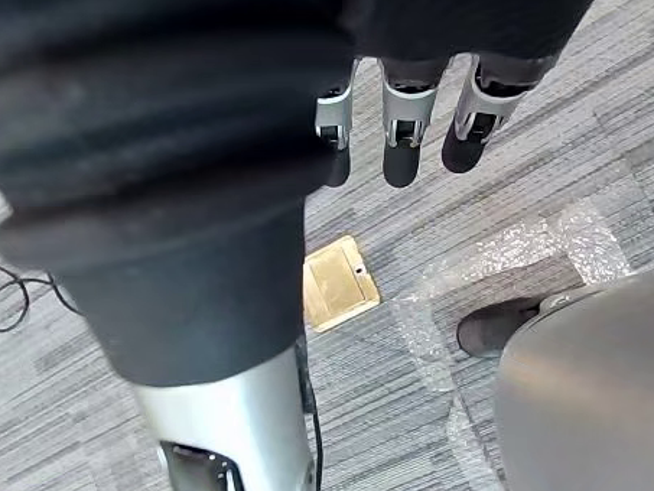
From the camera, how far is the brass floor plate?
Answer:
I'd say 647mm.
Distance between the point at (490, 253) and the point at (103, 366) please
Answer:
Looks like 678mm.
